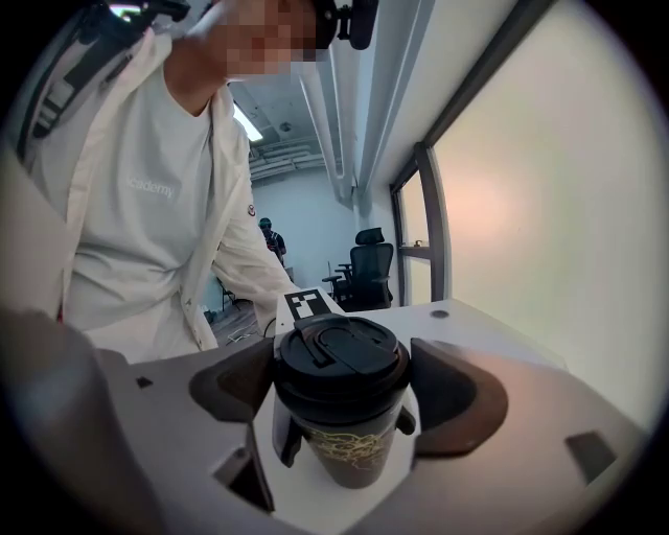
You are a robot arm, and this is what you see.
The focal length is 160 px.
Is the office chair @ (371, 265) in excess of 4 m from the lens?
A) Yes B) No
B
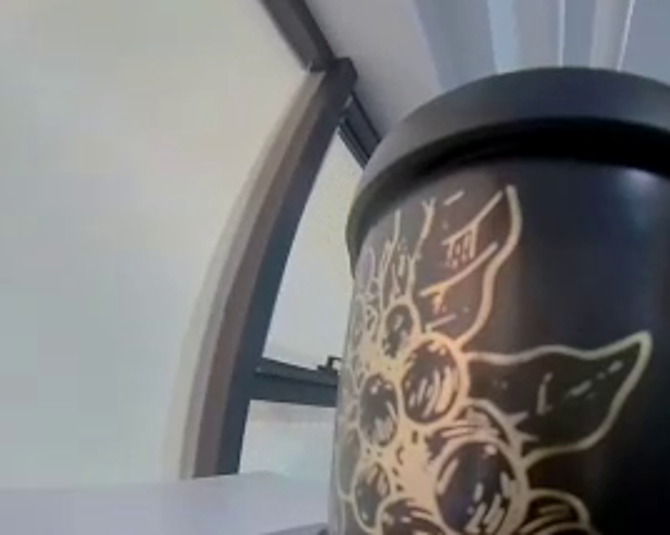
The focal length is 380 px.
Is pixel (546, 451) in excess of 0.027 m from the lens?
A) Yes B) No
A
